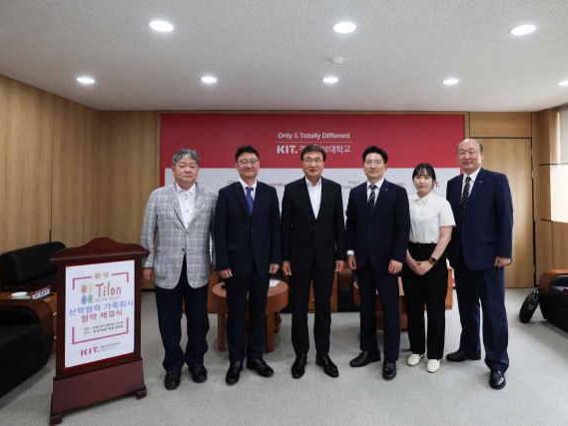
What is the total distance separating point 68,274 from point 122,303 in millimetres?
415

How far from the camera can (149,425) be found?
223 cm

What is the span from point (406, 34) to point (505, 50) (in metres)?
1.09

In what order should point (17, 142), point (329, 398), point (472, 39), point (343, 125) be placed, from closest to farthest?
point (329, 398)
point (472, 39)
point (17, 142)
point (343, 125)

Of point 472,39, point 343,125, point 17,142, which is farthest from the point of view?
point 343,125

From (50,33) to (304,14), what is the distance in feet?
7.10

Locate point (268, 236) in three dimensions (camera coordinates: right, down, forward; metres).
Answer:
(-0.13, 0.19, 2.83)

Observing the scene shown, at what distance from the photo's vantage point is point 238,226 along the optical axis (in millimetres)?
2735

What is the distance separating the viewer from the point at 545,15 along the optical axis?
2677mm

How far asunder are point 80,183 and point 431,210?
16.1 feet

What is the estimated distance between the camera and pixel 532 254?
5.83 meters

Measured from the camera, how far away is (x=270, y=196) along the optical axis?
2844mm

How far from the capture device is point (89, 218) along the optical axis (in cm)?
549

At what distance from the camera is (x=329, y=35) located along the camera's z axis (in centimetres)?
302

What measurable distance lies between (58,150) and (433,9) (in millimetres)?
4785

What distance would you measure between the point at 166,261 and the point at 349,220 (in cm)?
154

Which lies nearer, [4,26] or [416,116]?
[4,26]

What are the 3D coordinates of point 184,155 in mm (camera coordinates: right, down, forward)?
(-775, -450, 2704)

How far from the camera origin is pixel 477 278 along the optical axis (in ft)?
9.39

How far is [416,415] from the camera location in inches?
91.8

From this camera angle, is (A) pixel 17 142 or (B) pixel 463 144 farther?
(A) pixel 17 142

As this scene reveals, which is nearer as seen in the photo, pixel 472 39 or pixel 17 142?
pixel 472 39

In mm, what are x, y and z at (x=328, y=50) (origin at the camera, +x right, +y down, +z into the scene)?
(428, -1551, 3316)
